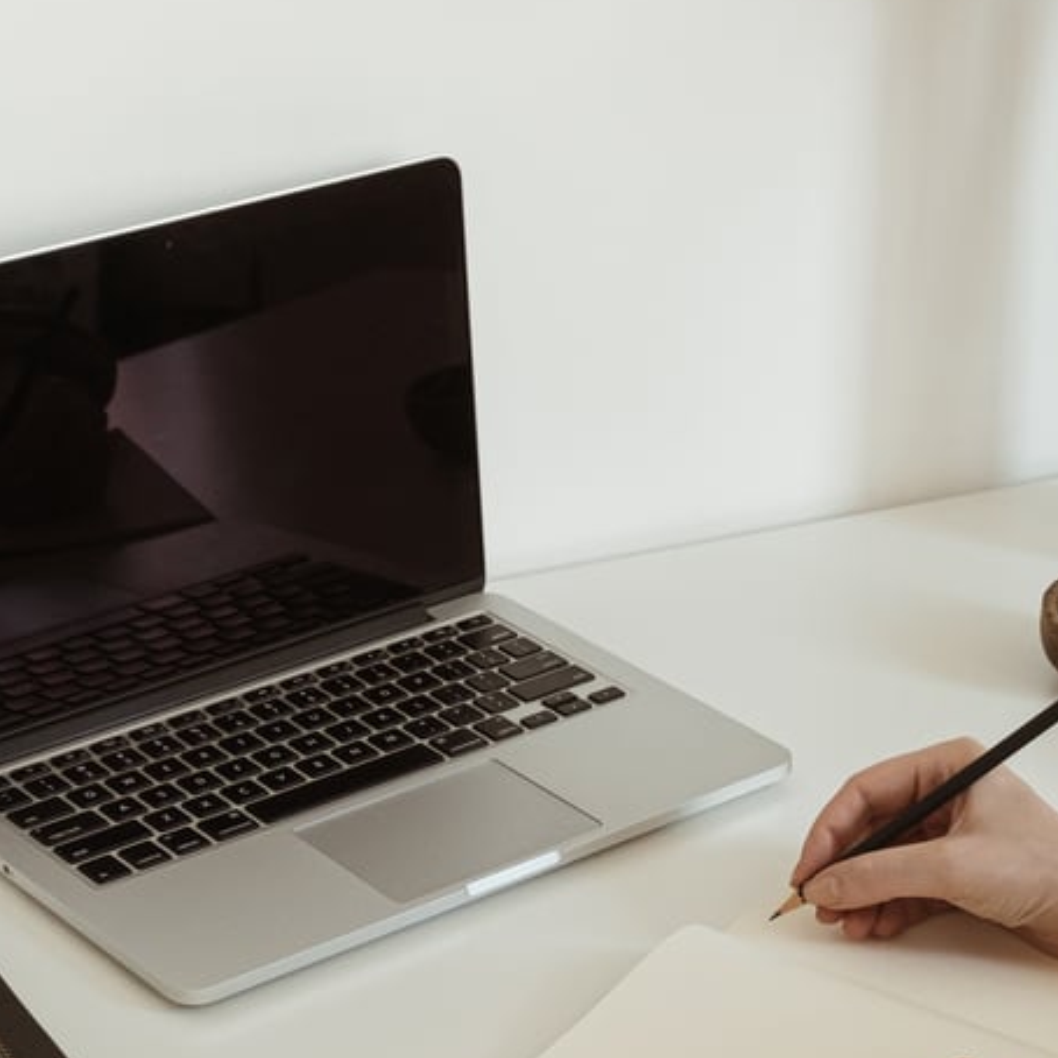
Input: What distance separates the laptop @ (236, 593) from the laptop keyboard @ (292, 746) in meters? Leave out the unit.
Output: 0.08
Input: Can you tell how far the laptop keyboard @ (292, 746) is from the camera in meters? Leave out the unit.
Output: 1.87
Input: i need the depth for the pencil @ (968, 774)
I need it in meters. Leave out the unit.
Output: 1.79
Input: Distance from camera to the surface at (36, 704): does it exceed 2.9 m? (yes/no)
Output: No.
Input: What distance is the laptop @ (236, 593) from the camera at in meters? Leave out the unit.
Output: 1.92
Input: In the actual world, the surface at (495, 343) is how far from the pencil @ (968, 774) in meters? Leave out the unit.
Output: 0.36
